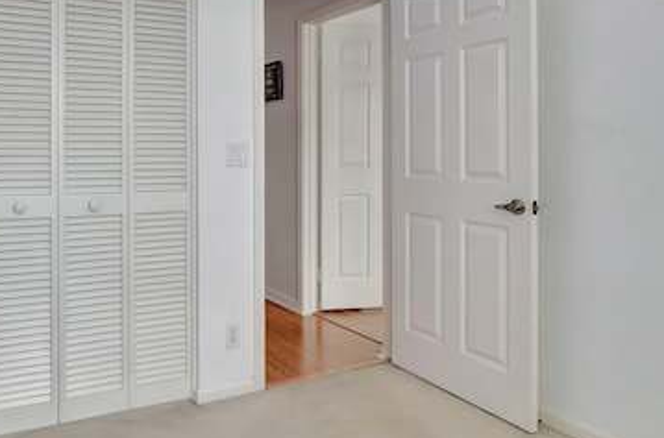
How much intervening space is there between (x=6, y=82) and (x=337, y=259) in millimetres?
2660

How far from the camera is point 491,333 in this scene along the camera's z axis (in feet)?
8.73

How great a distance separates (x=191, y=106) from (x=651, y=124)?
179 centimetres

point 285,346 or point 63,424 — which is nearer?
point 63,424

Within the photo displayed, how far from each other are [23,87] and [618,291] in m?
2.43

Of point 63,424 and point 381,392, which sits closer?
point 63,424

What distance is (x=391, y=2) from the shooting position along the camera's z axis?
9.91 feet

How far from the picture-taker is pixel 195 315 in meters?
2.59

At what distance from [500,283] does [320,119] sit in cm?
191

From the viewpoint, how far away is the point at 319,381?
2958 mm

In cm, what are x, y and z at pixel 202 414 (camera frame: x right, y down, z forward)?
(-57, 84, 250)

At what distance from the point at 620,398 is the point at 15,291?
2352 mm

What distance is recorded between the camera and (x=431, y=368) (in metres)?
2.97

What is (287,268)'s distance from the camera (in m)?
4.31

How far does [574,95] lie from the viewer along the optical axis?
7.99ft

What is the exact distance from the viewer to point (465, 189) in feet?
8.88

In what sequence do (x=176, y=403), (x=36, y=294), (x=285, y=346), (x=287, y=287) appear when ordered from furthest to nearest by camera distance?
(x=287, y=287) → (x=285, y=346) → (x=176, y=403) → (x=36, y=294)

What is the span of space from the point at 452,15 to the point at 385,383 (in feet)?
5.90

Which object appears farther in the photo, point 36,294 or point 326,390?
point 326,390

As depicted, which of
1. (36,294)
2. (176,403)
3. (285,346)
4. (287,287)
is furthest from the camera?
(287,287)

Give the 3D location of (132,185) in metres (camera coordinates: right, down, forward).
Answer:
(-0.87, -0.14, 2.37)

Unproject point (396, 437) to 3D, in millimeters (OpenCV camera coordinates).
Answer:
(236, 853, 2431)

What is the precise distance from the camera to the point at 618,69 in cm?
229
